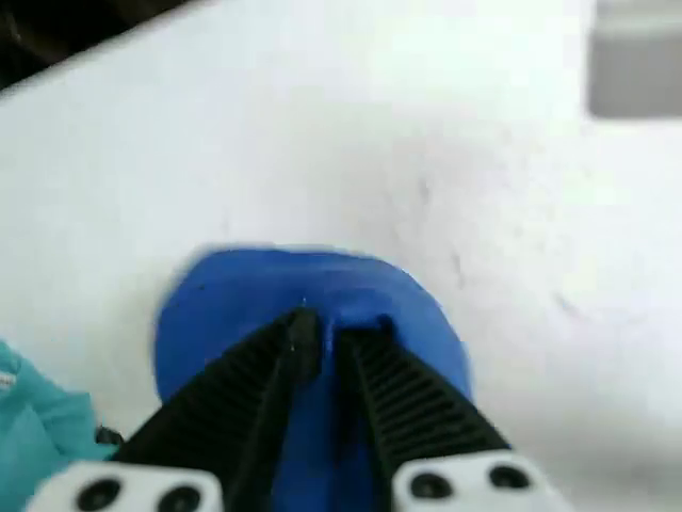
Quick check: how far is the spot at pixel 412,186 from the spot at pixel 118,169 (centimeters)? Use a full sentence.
The 3D distance between the spot at pixel 412,186 and the spot at pixel 118,169 comes to 23.9 cm.
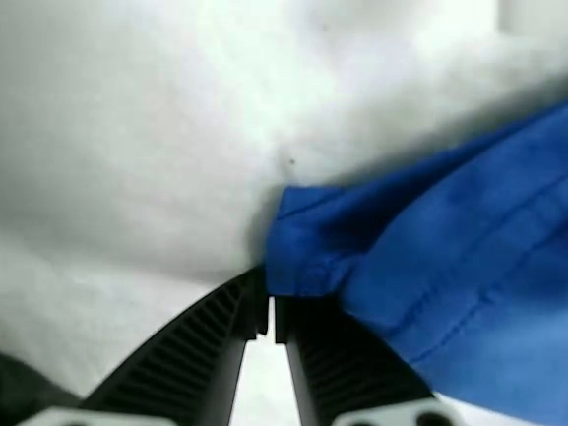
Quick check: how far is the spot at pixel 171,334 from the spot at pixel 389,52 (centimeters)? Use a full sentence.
The 3D distance between the spot at pixel 171,334 and the spot at pixel 389,52 comes to 7.8 cm.
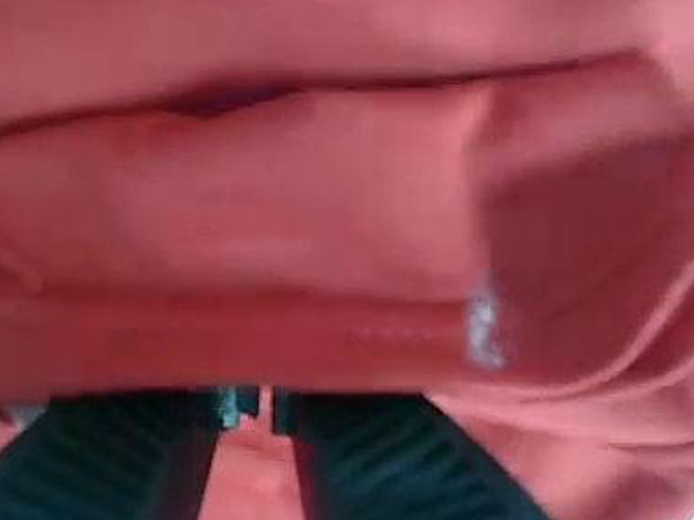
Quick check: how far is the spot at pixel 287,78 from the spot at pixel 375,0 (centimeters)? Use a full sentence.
The 3D distance between the spot at pixel 287,78 and the spot at pixel 375,0 comes to 1.8 cm.
